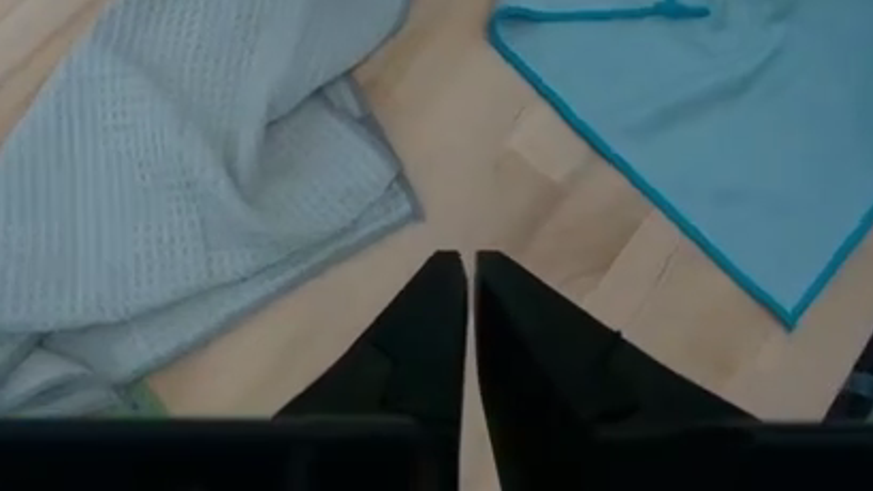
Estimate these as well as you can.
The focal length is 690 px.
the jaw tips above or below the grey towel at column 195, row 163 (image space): Below.
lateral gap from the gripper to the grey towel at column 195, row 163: Left by 13.3 centimeters.
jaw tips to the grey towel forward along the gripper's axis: 27.2 centimeters.
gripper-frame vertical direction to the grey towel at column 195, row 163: Down.
